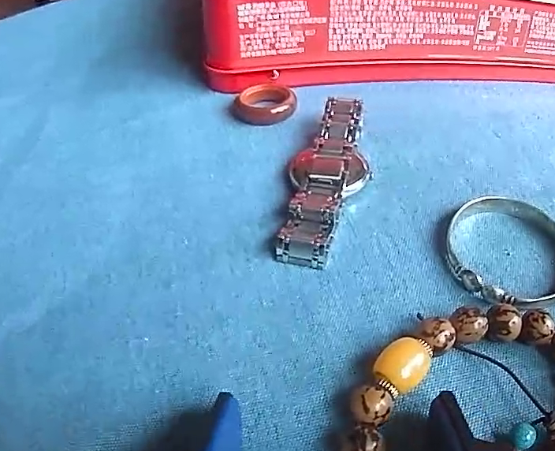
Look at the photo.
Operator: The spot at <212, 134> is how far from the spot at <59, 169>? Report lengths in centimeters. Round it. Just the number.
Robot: 7
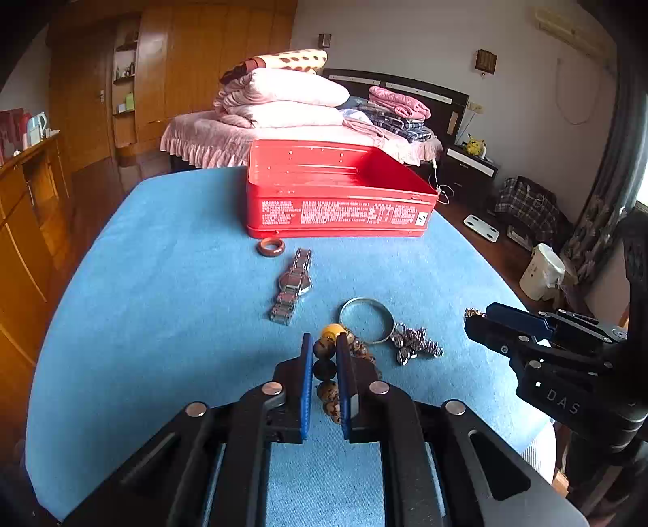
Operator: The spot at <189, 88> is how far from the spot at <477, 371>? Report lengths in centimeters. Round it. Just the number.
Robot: 366
